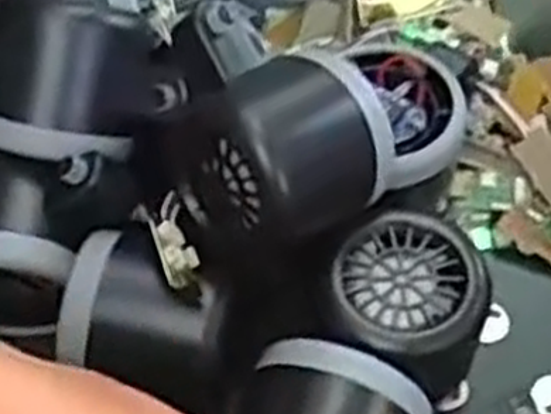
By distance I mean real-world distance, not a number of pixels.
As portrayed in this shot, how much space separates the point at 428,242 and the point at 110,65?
4.84 inches

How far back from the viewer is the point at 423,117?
14.82 inches

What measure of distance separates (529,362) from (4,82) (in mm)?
213

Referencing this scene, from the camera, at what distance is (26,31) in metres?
0.360

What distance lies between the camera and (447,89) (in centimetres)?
37.8

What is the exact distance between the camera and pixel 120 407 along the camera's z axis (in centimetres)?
23.4

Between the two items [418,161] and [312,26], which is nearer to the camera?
[418,161]

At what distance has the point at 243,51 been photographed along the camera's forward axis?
1.127 ft

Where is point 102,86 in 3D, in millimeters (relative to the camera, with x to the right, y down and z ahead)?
(-60, -41, 360)

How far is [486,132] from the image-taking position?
0.428 meters

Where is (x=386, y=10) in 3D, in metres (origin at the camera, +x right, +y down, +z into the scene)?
(0.046, -0.082, 0.448)

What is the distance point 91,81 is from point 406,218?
117mm

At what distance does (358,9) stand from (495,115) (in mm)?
77

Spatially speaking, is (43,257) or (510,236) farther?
(510,236)

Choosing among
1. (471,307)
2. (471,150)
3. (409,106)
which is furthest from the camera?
(471,150)

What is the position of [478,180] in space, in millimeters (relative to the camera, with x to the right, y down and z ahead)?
(77, -10, 412)

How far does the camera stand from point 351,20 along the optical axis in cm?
45.1

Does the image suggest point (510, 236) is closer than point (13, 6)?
No

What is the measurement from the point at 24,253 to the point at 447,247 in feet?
0.459

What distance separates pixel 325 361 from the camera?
12.87 inches

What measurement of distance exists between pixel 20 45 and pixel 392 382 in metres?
0.170

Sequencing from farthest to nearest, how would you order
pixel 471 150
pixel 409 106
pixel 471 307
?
pixel 471 150, pixel 409 106, pixel 471 307

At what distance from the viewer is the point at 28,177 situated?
0.364m
